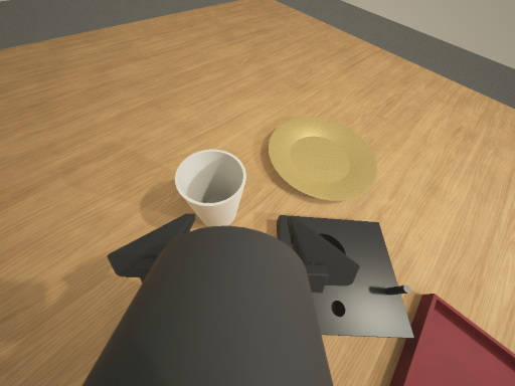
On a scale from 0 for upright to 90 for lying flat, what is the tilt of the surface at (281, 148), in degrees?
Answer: 72°
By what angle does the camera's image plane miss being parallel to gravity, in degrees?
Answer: 58°
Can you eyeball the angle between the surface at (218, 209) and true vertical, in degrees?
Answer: 6°
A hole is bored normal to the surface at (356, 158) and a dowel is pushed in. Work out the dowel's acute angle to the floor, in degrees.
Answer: 70°
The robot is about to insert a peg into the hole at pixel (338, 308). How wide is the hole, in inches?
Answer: 0.6 inches
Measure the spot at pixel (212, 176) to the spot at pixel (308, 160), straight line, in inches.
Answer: 6.9 inches
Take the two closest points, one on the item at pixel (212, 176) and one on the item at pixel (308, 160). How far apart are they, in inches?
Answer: 3.1 inches
